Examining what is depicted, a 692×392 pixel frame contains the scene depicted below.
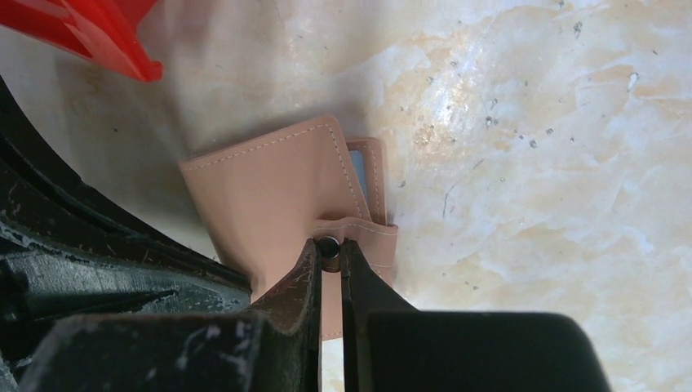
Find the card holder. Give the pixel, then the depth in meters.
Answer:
(269,189), 0.144 meters

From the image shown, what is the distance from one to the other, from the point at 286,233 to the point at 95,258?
6.9 centimetres

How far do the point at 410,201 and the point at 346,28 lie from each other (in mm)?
75

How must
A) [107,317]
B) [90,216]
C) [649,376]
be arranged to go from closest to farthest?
1. [107,317]
2. [90,216]
3. [649,376]

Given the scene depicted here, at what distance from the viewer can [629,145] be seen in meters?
0.140

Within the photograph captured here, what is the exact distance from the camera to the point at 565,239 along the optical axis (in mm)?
161

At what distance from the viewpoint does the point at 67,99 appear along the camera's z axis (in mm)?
144

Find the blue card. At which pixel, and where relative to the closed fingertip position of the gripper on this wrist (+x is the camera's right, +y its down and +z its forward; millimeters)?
[357,168], offset (9, -33, -1)

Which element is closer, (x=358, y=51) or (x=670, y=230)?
(x=358, y=51)

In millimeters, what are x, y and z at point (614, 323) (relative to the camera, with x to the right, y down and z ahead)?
(140, 65, 182)

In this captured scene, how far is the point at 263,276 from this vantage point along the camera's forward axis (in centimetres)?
16.3

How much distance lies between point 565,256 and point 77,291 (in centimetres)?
19.8

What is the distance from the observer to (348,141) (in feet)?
0.475

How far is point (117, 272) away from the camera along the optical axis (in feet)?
0.377

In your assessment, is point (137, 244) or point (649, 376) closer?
point (137, 244)

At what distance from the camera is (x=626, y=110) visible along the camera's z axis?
0.440ft

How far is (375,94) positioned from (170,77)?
81 mm

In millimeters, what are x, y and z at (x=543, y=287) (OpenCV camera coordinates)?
(98, 44, 174)

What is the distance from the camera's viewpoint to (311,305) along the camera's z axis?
8.3 centimetres
